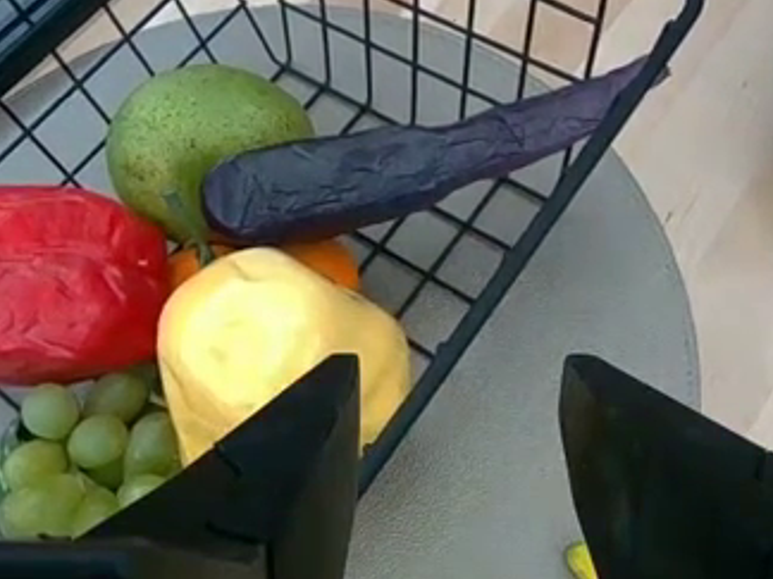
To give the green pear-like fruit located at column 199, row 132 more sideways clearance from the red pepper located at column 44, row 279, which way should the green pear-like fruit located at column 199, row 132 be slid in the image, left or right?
right
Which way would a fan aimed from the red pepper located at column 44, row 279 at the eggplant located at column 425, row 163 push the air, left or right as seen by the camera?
right
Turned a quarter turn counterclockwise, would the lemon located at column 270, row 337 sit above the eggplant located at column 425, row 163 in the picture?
no
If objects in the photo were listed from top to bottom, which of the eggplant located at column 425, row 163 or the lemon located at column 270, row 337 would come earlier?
the eggplant
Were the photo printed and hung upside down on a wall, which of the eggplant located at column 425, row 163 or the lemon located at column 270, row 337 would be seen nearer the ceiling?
the lemon
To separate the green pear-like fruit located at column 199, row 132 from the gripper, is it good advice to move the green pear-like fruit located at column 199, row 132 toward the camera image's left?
yes
